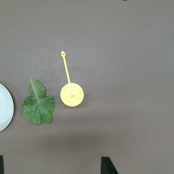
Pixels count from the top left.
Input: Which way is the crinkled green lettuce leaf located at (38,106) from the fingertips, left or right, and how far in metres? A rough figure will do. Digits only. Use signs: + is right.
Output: -0.08
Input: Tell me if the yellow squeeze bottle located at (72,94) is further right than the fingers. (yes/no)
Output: yes
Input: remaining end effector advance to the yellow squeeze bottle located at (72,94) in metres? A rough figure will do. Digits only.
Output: 0.28
